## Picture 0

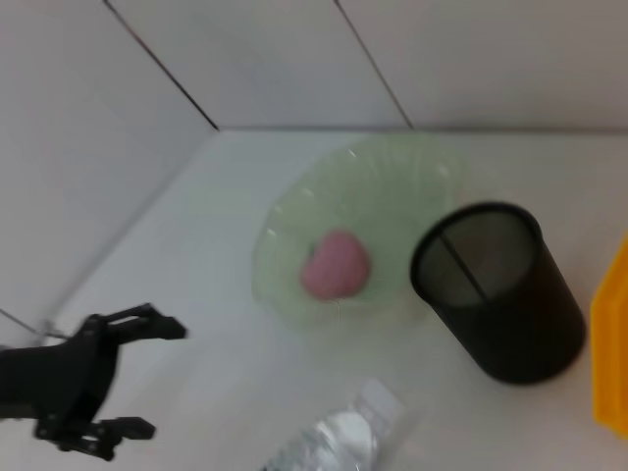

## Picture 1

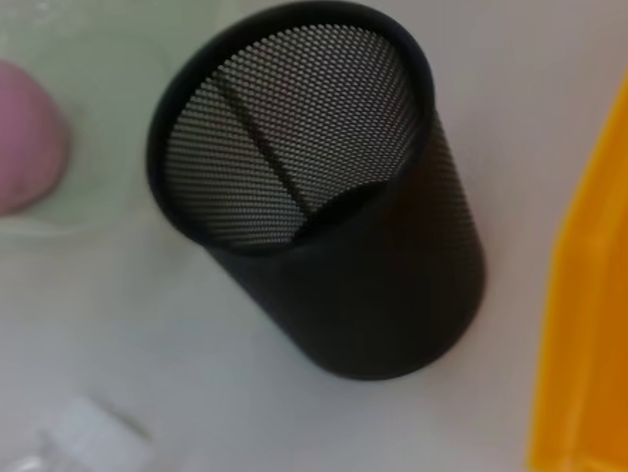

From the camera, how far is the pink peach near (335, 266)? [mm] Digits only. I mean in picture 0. 521
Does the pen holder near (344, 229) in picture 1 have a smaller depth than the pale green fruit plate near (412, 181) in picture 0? yes
